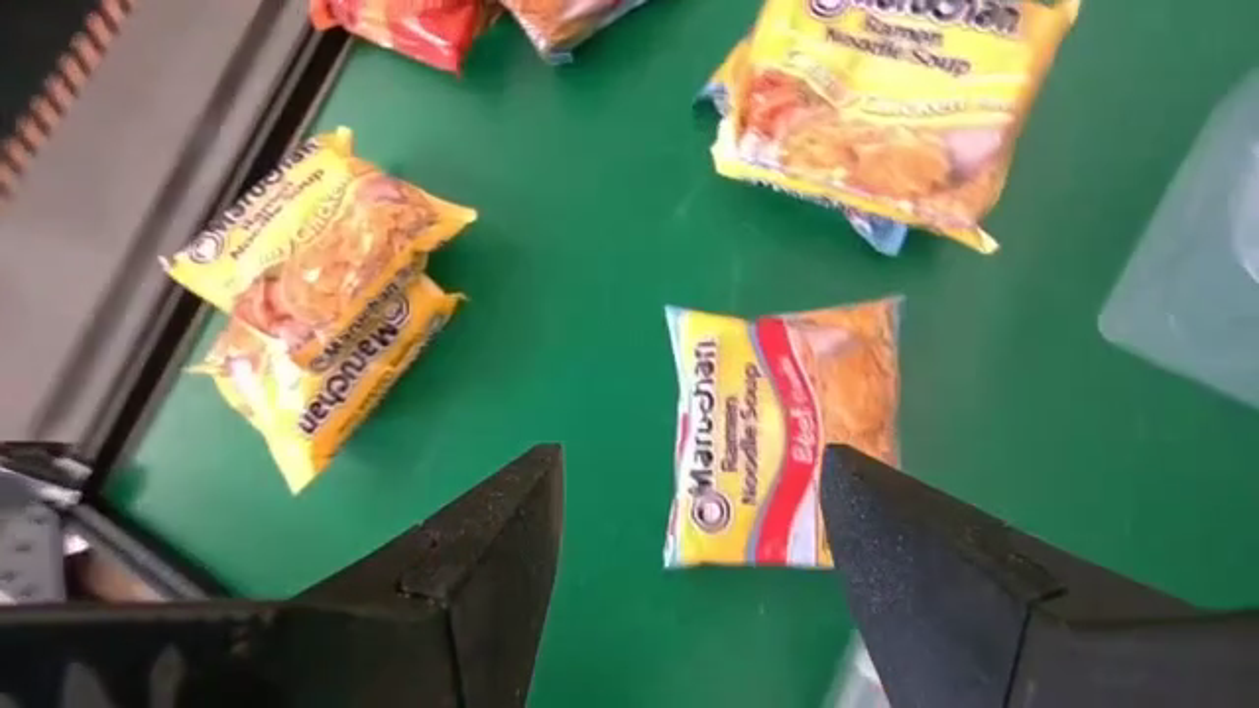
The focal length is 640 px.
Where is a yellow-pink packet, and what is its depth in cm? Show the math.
Location: (785, 433)
Opposite edges: (780, 565), (782, 315)
Apparent size = √((782 - 780)² + (565 - 315)²) = 250 px
Actual size ≈ 12.5 cm
Distance = focal length × actual size / apparent size = 640 × 12.5 / 250 = 32.0 cm
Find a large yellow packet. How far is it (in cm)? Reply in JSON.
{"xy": [896, 107], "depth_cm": 30.7}
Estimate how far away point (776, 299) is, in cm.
35.9
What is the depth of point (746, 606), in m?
0.34
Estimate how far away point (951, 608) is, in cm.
6.9
